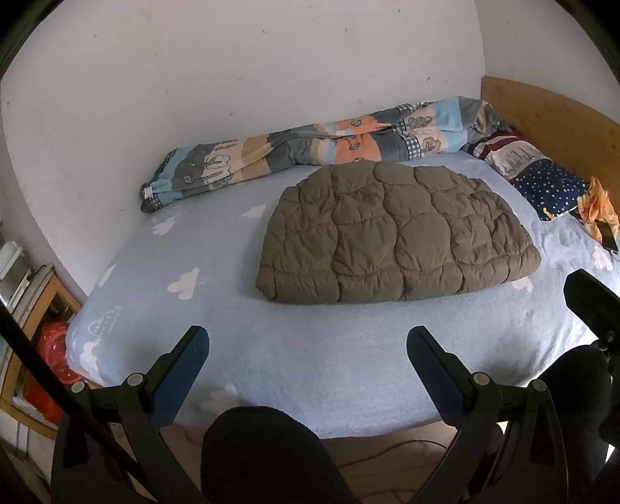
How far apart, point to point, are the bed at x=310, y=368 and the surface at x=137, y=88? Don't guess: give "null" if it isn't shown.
About 140.6 cm
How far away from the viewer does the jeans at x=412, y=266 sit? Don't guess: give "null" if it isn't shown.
null
